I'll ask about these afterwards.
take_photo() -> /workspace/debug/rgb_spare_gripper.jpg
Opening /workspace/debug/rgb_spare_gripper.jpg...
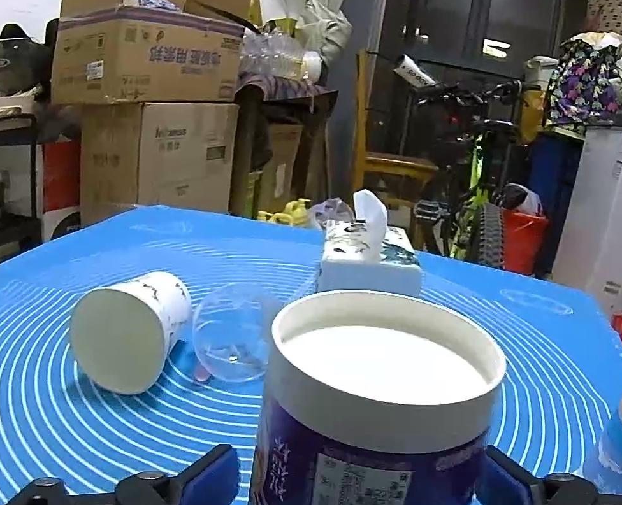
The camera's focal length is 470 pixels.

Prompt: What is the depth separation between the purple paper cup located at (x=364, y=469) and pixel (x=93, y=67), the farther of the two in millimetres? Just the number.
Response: 878

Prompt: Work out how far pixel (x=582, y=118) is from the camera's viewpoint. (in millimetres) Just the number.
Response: 1778

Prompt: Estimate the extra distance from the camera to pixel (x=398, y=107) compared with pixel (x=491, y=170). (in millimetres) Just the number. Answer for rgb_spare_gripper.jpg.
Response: 1877

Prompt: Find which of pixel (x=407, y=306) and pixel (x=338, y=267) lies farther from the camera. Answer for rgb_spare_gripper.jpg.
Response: pixel (x=338, y=267)

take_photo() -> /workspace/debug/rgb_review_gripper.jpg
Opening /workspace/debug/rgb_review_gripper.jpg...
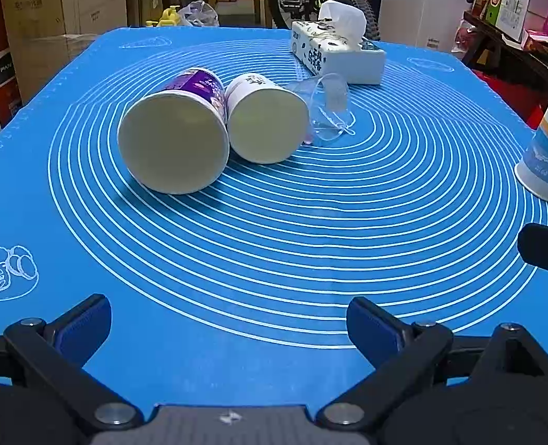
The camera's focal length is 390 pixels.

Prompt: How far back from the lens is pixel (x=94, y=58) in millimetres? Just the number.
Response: 507

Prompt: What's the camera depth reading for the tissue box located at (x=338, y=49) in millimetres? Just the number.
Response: 444

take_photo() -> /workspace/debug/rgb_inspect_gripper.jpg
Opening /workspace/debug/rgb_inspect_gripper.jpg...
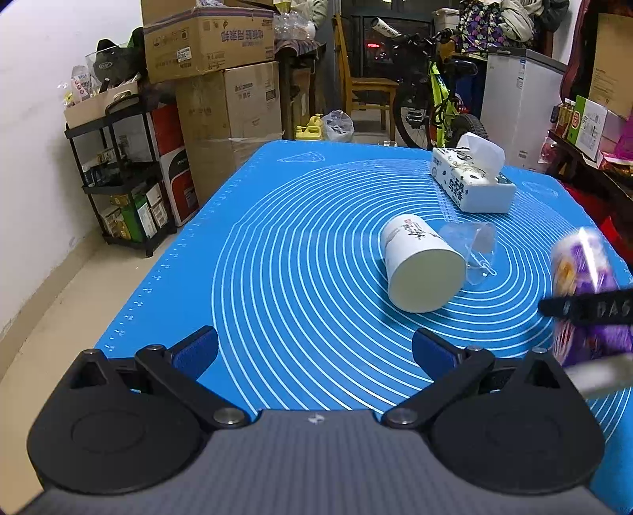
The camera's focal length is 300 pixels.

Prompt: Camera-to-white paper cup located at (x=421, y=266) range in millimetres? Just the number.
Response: 219

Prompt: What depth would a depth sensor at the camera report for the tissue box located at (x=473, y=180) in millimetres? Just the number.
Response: 347

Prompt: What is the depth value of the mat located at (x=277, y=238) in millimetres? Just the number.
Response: 337

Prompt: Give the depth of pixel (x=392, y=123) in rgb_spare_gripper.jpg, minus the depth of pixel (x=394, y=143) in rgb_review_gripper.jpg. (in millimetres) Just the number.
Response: 2703

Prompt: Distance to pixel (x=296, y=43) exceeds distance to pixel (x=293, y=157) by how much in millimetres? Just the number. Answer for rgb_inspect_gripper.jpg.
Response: 524

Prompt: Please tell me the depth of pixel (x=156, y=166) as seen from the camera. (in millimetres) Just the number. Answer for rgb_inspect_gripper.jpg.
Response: 968

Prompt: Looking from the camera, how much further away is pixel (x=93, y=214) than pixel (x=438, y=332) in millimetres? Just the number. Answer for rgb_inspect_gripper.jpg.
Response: 782

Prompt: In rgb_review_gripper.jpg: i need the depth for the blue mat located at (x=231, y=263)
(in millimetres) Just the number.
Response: 247

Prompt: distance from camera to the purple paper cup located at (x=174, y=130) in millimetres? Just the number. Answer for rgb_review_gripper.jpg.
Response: 258

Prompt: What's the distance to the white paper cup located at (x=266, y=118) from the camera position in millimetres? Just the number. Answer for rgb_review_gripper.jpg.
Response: 304

